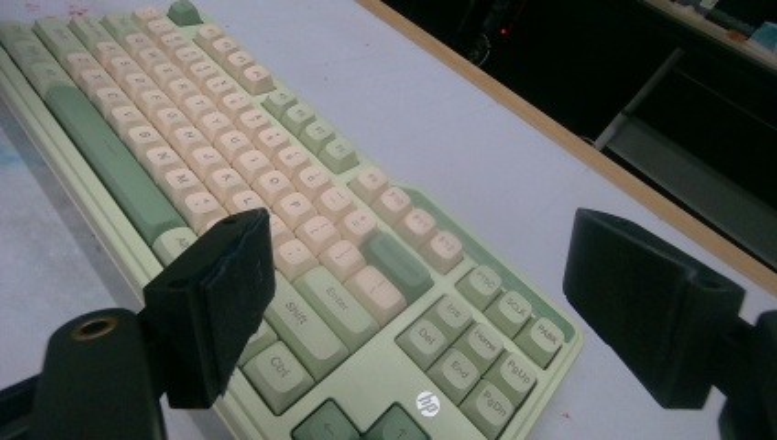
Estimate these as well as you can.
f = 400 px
If the spacebar tows the green key seen at (387, 255) behind it, which way is the pair heading in the image, left or right?
=> left
From which side should air be blown at the spacebar to move it toward the photo's middle, left or right?
=> left
